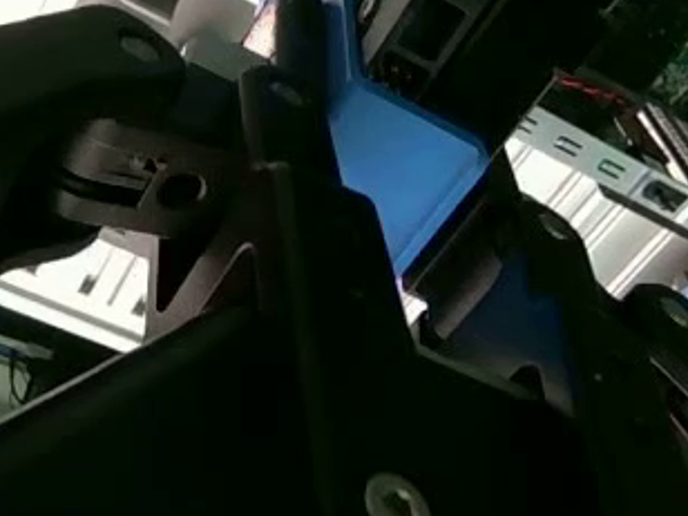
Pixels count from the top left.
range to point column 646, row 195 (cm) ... 36.6
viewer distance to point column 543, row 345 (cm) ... 10.5
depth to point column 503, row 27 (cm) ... 12.7
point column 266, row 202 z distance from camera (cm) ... 9.3
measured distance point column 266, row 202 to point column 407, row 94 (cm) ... 4.8
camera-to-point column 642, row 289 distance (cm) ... 12.7
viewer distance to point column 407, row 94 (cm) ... 13.4
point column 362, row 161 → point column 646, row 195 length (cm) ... 26.2
